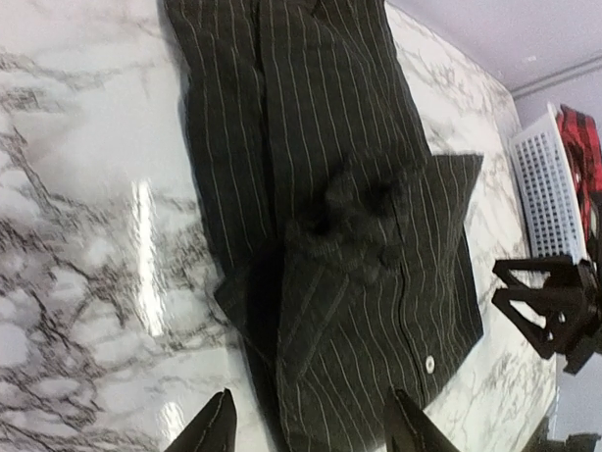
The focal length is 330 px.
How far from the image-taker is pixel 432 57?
0.39 metres

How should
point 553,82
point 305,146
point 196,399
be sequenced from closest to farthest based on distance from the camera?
point 196,399
point 305,146
point 553,82

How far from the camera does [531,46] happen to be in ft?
1.53

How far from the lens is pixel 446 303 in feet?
0.81

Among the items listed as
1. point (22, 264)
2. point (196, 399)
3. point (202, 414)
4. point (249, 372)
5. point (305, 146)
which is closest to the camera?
point (202, 414)

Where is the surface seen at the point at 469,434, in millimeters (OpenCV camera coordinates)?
(195, 241, 296)

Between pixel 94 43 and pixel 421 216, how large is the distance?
24.3cm

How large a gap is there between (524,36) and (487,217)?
37.7 centimetres

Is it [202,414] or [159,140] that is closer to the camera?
[202,414]

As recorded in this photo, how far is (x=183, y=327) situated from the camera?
161 millimetres

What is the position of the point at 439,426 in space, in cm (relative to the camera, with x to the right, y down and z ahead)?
(13.7, 19.8, 26.5)

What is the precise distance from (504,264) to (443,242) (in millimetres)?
95

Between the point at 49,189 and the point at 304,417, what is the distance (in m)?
0.18

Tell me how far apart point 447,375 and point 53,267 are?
0.947 feet

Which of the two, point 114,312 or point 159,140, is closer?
point 114,312

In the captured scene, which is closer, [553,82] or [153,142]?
[153,142]

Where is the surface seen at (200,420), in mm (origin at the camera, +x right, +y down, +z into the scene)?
(-26, 49, 71)

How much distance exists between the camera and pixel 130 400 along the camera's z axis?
13.6cm

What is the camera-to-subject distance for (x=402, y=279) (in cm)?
21.4

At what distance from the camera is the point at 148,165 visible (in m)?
0.17

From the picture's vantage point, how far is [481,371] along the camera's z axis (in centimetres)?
32.4

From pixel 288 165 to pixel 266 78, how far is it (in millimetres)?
59

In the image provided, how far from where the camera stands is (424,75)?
36.0 cm
